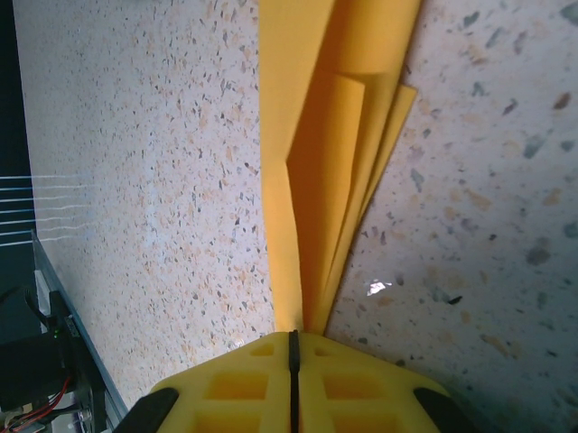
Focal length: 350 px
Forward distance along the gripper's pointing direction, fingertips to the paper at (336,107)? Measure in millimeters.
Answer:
10
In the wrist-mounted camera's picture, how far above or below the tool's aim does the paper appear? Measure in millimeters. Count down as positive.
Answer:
-60
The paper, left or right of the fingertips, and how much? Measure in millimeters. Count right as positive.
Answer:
+8
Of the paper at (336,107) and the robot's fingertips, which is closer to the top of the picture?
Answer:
the paper at (336,107)
